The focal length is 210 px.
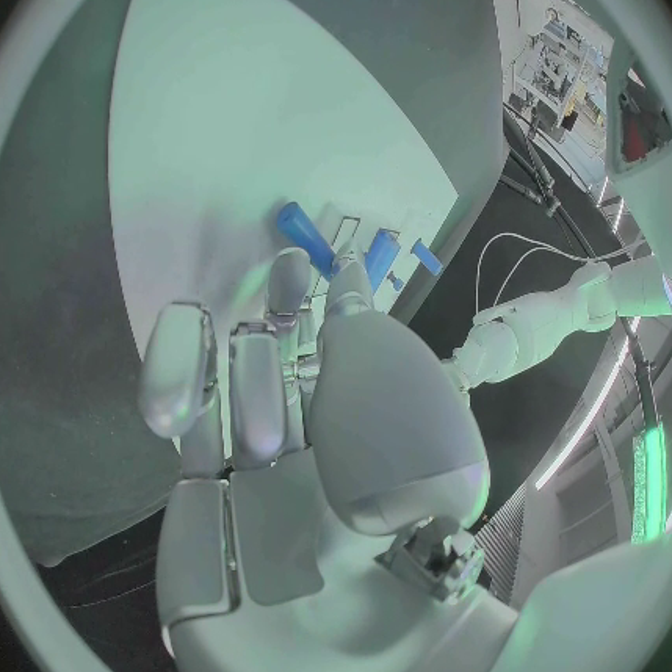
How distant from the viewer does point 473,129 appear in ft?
0.604

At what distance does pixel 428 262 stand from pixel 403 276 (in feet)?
0.236

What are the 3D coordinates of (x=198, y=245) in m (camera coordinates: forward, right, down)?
(0.079, -0.062, -0.032)

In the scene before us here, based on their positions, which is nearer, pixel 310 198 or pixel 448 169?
pixel 310 198

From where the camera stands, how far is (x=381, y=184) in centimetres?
14.1

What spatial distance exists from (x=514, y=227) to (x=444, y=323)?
366mm

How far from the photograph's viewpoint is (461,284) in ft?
2.095

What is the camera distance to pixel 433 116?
0.417ft

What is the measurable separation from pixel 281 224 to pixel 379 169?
85 millimetres

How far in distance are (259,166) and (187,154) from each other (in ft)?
0.105

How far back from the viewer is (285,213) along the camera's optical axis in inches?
3.75

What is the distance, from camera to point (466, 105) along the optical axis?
0.471ft

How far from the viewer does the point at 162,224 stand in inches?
2.42

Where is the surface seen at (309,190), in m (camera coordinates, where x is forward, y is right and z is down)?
(0.104, -0.015, -0.063)

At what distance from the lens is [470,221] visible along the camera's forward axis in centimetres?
50.4

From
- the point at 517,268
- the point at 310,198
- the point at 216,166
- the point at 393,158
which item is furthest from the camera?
the point at 517,268

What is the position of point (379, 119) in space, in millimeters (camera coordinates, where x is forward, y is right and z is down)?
(101, 27, -106)

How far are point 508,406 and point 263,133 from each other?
41.70 inches

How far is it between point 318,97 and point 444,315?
0.722m

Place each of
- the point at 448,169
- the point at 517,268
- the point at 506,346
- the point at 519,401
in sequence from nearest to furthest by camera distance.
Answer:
1. the point at 448,169
2. the point at 506,346
3. the point at 517,268
4. the point at 519,401

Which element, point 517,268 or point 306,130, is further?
point 517,268

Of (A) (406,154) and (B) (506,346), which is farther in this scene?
(B) (506,346)

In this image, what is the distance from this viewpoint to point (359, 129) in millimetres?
97
